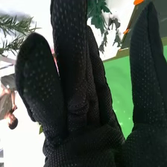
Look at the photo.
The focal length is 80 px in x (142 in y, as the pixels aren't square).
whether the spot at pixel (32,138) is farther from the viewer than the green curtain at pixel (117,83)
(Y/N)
Y
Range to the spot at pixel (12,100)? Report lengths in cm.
193.1 centimeters
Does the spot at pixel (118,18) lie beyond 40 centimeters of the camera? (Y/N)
N
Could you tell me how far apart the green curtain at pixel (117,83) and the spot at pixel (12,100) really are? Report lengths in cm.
227.7 centimeters
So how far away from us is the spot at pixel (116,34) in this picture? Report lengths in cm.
22.3 centimeters
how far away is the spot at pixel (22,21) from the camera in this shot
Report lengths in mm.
129 millimeters
